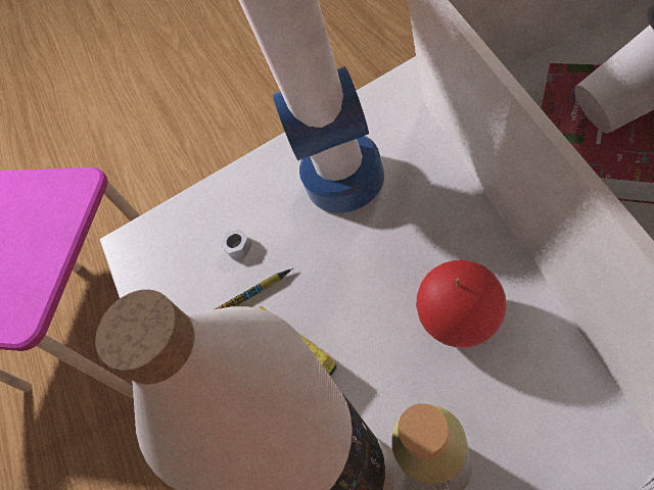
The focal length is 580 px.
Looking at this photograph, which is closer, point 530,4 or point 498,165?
point 498,165

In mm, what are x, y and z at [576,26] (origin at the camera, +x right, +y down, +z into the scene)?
(265, -233, 619)

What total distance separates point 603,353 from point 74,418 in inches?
57.51

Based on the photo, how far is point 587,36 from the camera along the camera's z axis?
62.7cm

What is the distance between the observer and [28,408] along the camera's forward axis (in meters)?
1.596

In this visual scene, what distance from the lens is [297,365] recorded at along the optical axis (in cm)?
25.5

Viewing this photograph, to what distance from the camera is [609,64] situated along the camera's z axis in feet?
1.611

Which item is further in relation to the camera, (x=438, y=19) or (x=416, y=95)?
(x=416, y=95)

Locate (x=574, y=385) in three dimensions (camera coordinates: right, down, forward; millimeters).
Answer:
(192, 109, 453)

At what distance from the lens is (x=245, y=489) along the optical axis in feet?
0.796

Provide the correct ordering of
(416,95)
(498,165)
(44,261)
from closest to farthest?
(498,165) → (416,95) → (44,261)

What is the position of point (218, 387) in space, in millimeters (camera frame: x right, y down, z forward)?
(-41, 54, 222)

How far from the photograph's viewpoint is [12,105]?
7.668ft

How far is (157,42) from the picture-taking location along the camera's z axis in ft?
7.595

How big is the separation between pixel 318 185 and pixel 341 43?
1610 mm

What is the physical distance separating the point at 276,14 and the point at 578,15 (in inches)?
15.64

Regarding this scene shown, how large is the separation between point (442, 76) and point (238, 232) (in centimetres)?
24.9

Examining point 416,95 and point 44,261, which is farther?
point 44,261

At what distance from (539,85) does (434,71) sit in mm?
134

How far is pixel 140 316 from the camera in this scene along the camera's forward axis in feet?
0.670

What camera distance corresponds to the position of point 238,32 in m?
2.221

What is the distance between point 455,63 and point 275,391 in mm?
345

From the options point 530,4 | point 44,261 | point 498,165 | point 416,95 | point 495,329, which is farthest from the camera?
point 44,261
